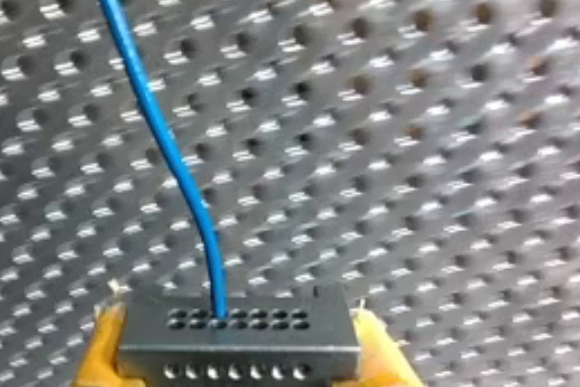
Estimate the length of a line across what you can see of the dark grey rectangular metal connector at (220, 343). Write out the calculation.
Real size ≈ 4.3 cm
Endpoints: (122, 343), (357, 343)
Size in the image = 357 − 122 = 235 px
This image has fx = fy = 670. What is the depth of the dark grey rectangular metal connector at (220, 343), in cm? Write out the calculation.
Distance = focal length × real size ÷ size in the image = 670 × 4.3 ÷ 235 = 12.3 cm
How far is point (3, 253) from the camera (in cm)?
29.2
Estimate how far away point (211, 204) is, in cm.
27.2
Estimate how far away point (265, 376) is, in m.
0.125
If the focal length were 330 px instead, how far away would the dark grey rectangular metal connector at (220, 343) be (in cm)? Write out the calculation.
Distance = focal length × real size ÷ size in the image = 330 × 4.3 ÷ 235 = 6.0 cm
